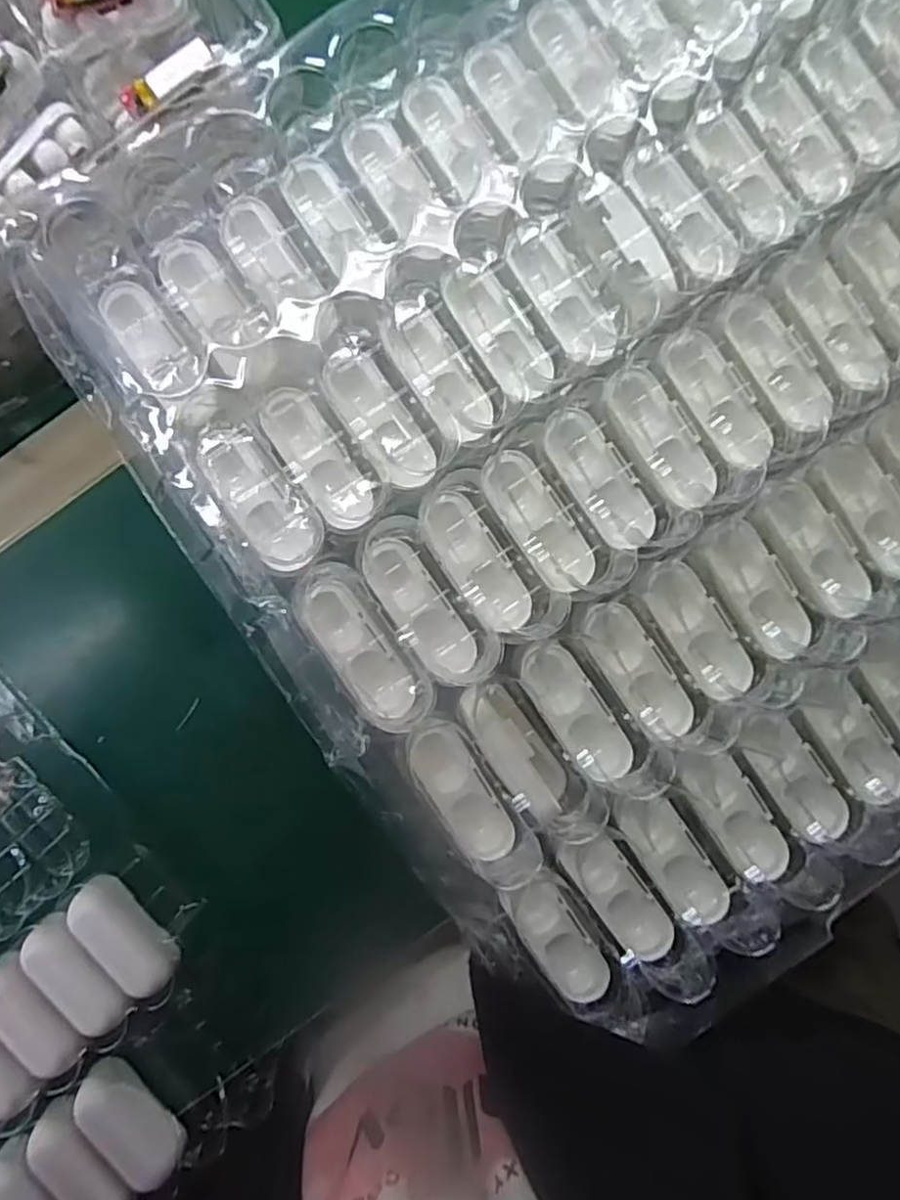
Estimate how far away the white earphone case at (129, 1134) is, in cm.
33.6
